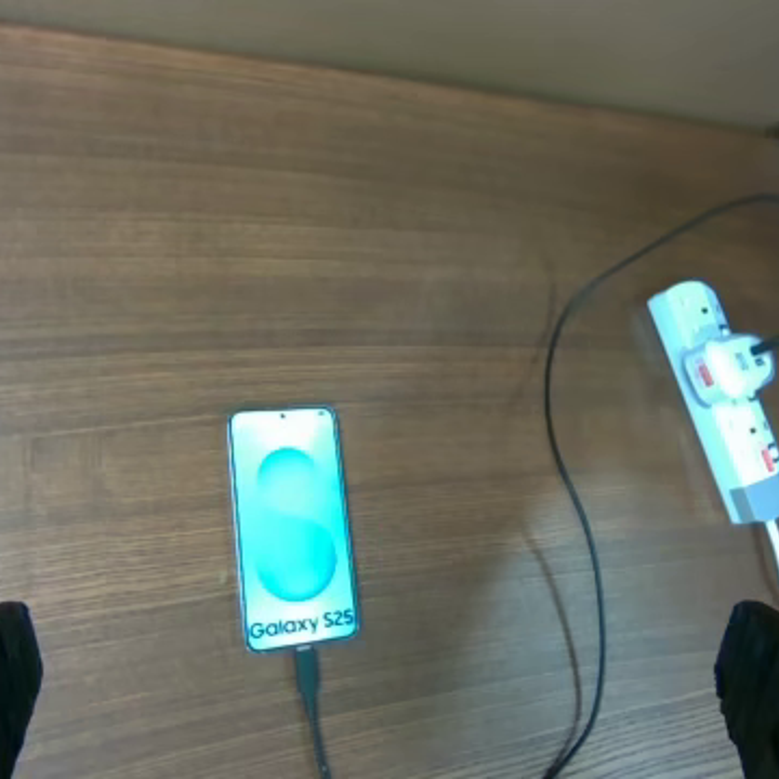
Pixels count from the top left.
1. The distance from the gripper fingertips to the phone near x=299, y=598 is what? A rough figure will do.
Approx. 347mm.
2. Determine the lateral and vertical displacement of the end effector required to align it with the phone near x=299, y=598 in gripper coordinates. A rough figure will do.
Left: 51mm and down: 228mm.
